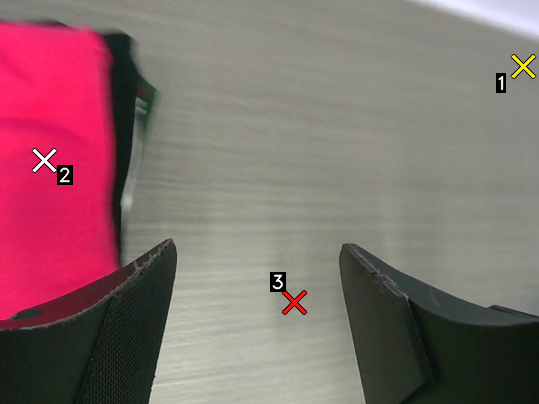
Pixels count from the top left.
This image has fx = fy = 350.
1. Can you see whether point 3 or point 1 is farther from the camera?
Point 1
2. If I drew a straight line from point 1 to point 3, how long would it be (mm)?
547 mm
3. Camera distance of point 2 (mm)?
245 mm
